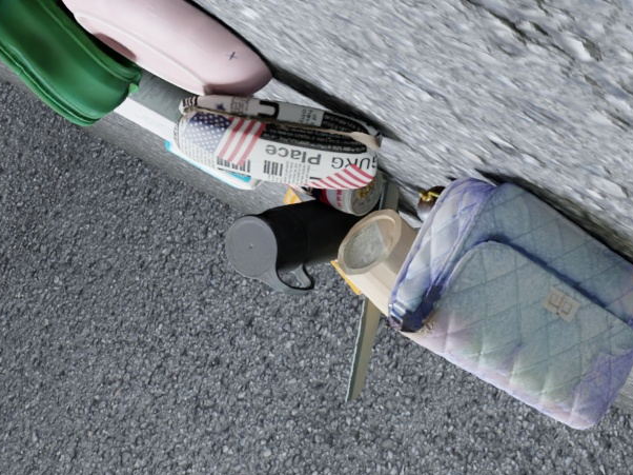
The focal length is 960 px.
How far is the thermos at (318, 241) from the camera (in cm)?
97.7
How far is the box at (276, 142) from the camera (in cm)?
75.4
